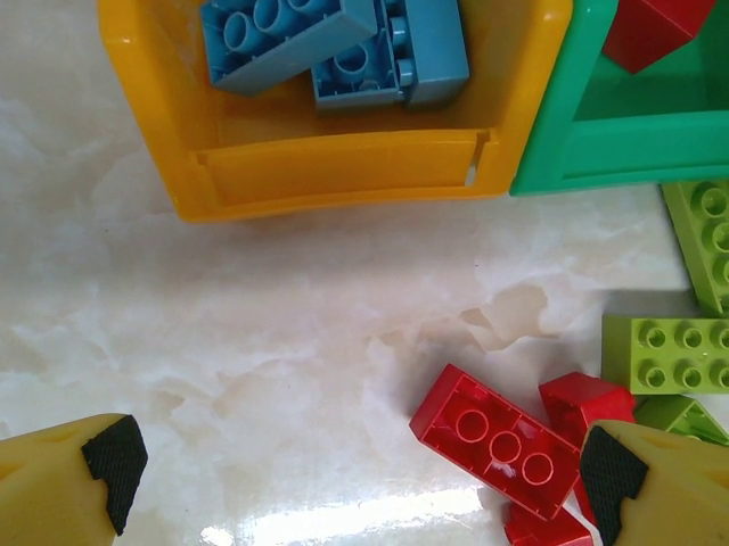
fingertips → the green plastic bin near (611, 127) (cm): 13.5
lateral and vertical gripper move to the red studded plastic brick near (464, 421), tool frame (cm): right: 4.1, down: 5.7
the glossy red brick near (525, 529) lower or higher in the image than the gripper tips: lower
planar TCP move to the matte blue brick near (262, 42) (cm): left: 3.5, up: 7.7
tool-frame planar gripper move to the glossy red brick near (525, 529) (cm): right: 6.7, down: 9.9
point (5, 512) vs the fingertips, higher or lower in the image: lower
